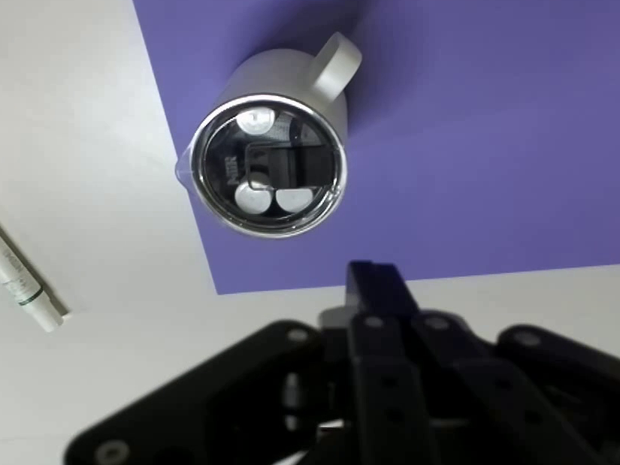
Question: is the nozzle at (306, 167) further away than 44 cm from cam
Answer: nope

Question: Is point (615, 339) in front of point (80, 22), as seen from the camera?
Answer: nope

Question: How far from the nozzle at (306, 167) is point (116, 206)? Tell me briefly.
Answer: Roughly 20.1 cm.

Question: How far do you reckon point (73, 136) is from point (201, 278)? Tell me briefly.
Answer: I get 15.1 cm.

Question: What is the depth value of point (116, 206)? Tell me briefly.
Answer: Point (116, 206) sits about 42.7 cm away.

